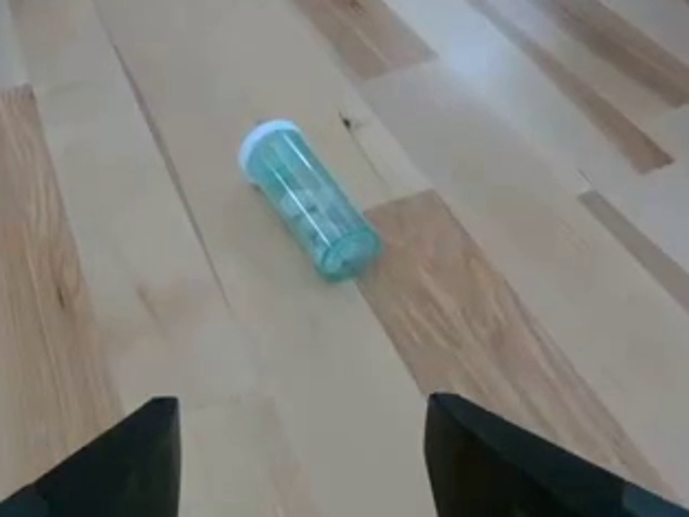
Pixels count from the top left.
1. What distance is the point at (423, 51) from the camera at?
roughly 340 mm
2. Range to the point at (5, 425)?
roughly 208 mm
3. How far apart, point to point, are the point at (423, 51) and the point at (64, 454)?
roughly 237 mm
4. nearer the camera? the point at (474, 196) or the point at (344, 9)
the point at (474, 196)
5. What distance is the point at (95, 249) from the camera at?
roughly 258 mm
